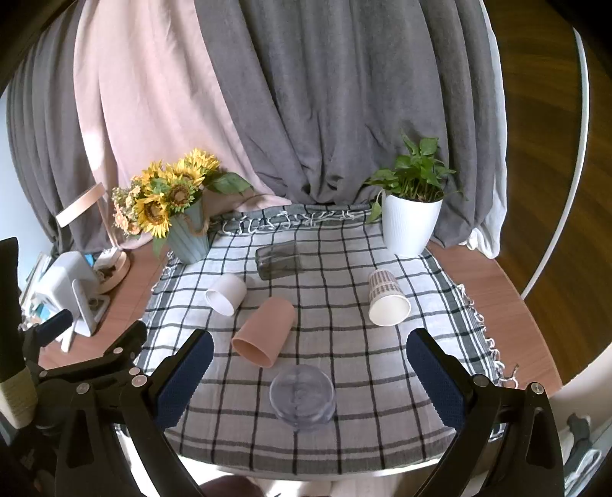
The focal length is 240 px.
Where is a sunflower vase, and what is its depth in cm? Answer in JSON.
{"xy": [187, 233], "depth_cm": 51.2}
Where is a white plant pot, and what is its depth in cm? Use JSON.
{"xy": [411, 226], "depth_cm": 46.6}
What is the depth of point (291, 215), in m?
0.654
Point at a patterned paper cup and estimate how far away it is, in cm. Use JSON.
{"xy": [387, 297], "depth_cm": 36.3}
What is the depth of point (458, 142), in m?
0.394
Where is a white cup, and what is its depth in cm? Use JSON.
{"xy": [226, 294], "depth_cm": 40.7}
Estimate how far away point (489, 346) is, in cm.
32.0
